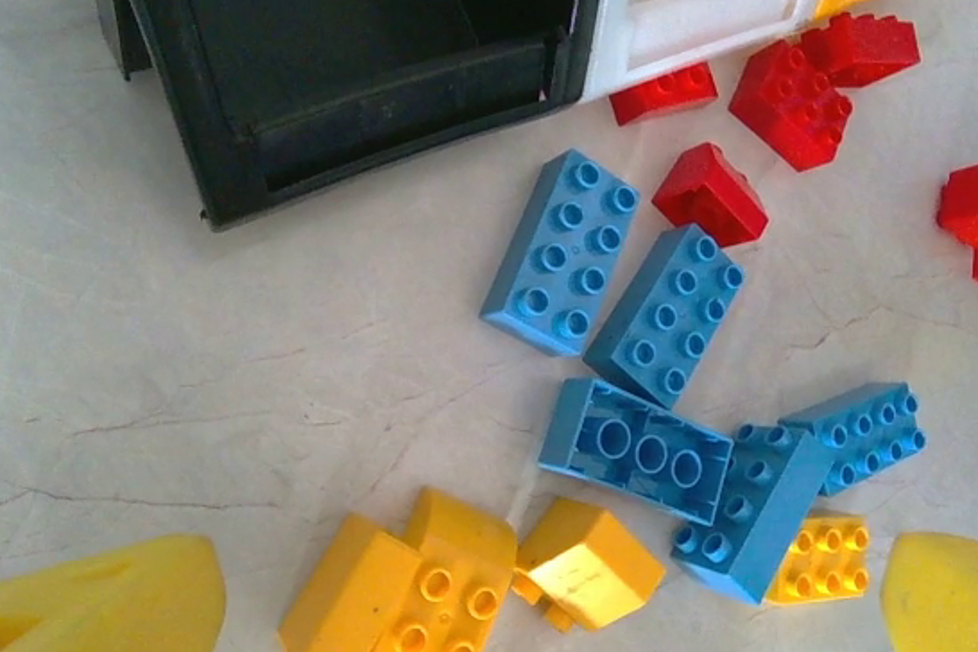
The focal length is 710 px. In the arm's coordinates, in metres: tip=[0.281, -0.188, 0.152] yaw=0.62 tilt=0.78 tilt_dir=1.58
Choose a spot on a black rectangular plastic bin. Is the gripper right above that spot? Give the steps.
Black rectangular plastic bin: pixel (335, 24)
Going straight down, the gripper lands at: (326, 490)
Offset right in the image ≈ -0.005 m
Offset up in the image ≈ 0.144 m
Image right, in the arm's axes = (cos(yaw), sin(yaw)) = (cos(0.62), sin(0.62)) = (0.814, 0.581)
Image up, in the arm's axes = (-sin(yaw), cos(yaw)) = (-0.581, 0.814)
Move = offset right × image right + offset up × image up = -0.005 × (0.814, 0.581) + 0.144 × (-0.581, 0.814) = (-0.088, 0.114) m
New position = tip + move = (0.281, -0.188) + (-0.088, 0.114) = (0.193, -0.074) m
Length of the move = √((-0.088)² + 0.114²) = 0.144 m
Lined up (within 0.02 m)? 0.144 ≥ 0.02, so no
